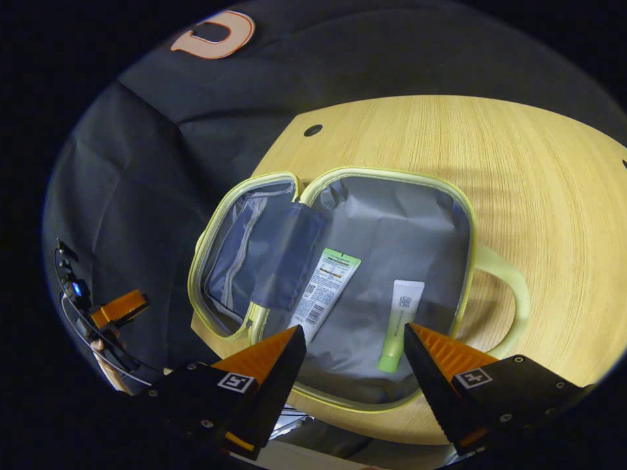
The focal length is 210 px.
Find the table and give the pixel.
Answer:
(569, 215)

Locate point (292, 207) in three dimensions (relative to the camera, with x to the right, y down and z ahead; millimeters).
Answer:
(-28, -42, 278)

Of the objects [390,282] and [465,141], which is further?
[465,141]

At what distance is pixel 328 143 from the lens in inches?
17.30

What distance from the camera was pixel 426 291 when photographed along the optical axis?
20.3cm

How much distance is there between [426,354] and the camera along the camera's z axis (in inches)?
3.45

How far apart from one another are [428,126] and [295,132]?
1.226 ft

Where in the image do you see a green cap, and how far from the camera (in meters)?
(390, 362), 0.180 meters

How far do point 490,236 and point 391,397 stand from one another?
0.246 metres

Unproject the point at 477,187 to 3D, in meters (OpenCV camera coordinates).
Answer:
(0.229, -0.082, 0.227)

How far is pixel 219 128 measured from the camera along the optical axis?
0.566 m

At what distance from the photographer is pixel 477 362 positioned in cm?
6.4

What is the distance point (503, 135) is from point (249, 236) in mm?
529

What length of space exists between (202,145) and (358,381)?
82.3 cm

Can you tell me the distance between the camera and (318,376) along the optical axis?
20.5 centimetres

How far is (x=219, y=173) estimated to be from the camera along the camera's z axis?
722 millimetres

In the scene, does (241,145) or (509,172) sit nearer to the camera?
(509,172)

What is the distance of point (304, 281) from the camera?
282 mm

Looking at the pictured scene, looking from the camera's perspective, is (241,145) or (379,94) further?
(241,145)
